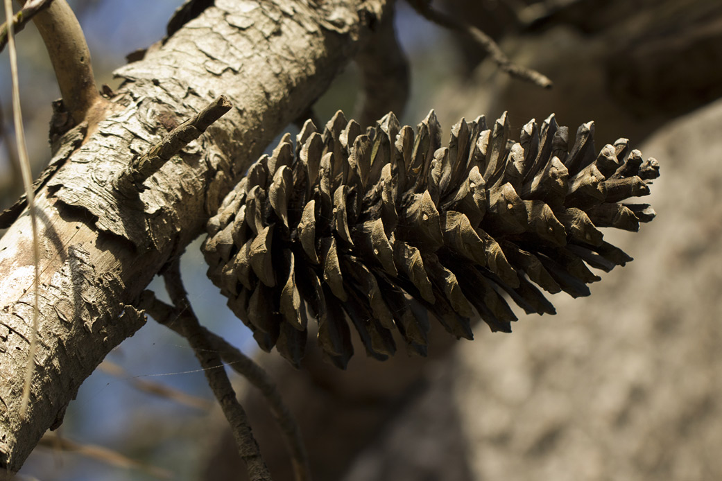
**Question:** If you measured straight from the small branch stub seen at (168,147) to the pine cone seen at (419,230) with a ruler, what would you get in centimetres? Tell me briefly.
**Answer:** Somewhere around 7.5 centimeters.

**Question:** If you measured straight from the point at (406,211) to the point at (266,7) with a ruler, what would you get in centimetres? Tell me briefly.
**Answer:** Somewhere around 11.3 centimeters.

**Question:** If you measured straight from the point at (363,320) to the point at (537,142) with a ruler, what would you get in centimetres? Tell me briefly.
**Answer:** Somewhere around 7.6 centimeters.

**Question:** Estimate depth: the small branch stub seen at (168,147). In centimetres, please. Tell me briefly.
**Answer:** 22.2 centimeters or so.

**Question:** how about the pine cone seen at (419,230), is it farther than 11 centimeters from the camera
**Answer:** Yes

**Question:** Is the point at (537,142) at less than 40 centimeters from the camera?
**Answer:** Yes

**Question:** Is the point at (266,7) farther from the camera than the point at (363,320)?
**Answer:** Yes

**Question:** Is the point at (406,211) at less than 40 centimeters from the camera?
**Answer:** Yes

